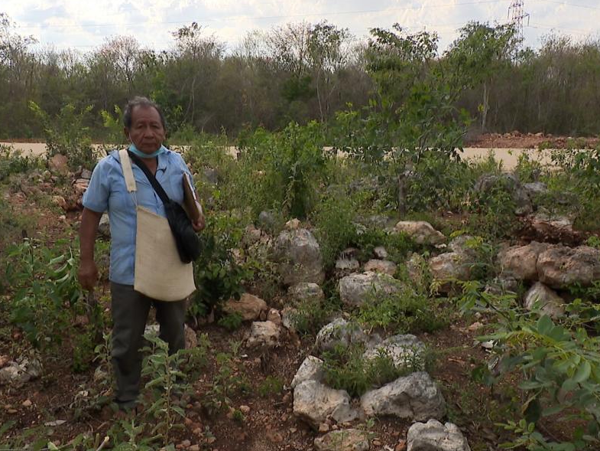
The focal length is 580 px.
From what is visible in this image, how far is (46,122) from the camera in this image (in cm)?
707

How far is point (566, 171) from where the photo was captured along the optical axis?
247 inches

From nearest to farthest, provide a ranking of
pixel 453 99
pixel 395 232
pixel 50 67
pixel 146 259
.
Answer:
pixel 146 259 → pixel 395 232 → pixel 453 99 → pixel 50 67

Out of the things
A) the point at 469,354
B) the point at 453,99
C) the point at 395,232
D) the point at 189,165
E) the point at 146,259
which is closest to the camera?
the point at 146,259

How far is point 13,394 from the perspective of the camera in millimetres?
2924

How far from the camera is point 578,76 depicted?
2243 centimetres

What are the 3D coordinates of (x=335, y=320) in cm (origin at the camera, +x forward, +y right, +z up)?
(342, 21, -56)

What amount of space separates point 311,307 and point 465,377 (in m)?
1.02

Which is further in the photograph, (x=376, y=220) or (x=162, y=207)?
(x=376, y=220)

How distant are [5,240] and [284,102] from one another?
18.4m

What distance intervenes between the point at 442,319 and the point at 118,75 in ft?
66.8

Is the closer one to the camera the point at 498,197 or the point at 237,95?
the point at 498,197

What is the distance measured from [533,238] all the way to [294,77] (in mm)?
18916

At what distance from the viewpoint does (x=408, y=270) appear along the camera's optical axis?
4025 mm

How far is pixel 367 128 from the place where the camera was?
5.89m

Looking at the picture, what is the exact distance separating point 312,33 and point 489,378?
21.0 metres

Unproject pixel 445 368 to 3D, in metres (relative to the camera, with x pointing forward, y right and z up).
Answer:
(3.12, 0.79, -0.77)

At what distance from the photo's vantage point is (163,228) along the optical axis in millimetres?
2597

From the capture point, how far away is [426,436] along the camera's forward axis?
246cm

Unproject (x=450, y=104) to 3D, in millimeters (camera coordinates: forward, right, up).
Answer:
(5734, 1497, 1200)

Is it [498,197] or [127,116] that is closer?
[127,116]

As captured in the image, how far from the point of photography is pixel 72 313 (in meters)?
3.25

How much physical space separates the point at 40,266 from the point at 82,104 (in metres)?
18.5
